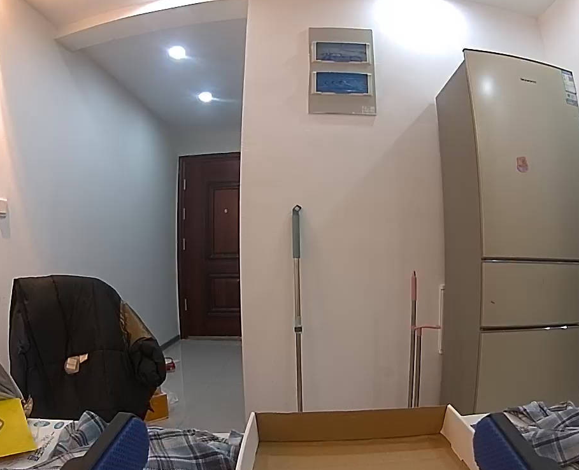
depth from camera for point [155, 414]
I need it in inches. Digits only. 80.9
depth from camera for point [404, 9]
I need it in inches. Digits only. 72.5
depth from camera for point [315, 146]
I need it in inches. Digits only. 71.6
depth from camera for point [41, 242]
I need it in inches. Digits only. 79.1
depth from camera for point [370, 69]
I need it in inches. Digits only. 71.6
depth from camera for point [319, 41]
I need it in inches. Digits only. 72.7
